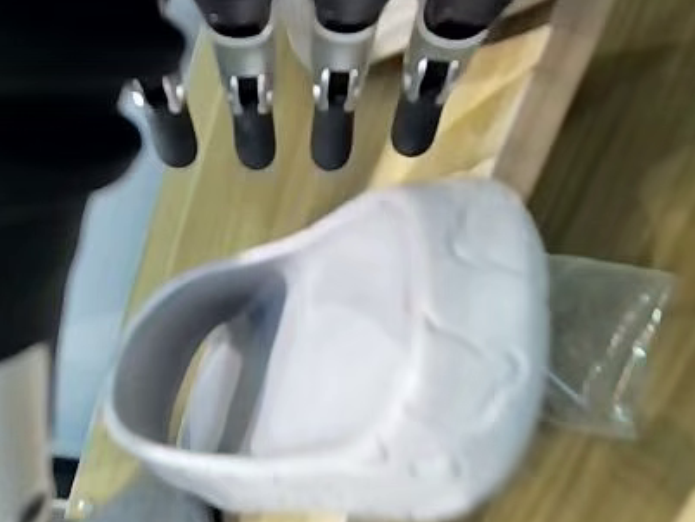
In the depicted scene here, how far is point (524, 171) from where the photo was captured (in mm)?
146

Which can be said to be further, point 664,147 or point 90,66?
point 664,147

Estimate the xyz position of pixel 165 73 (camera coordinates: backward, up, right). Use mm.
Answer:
(-60, 21, -21)

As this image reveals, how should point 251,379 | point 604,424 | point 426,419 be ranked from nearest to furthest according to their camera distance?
1. point 426,419
2. point 251,379
3. point 604,424

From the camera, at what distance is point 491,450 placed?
11.2 centimetres

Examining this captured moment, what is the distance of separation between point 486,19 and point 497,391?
70mm

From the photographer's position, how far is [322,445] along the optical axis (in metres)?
0.14

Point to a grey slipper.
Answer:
[365, 334]

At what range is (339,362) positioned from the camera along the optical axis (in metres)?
0.15

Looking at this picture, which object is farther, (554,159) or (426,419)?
(554,159)

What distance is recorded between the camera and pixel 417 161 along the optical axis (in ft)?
0.59

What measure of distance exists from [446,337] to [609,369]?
21.1 cm

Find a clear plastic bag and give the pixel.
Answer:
[605, 341]

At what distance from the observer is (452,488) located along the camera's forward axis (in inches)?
4.50

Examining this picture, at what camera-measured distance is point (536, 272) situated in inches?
4.63

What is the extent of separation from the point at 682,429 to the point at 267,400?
0.633 ft

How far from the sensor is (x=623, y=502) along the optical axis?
275mm

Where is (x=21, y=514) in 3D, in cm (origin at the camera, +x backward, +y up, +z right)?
(-7.7, -3.7, -4.8)
